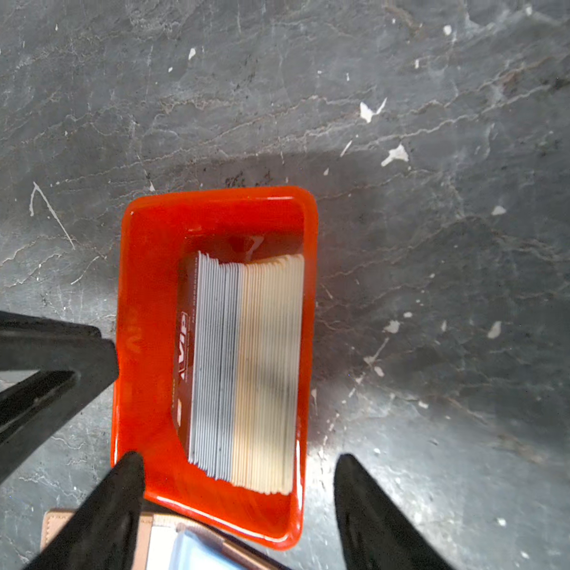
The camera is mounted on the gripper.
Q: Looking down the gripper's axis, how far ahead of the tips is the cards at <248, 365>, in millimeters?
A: 40 mm.
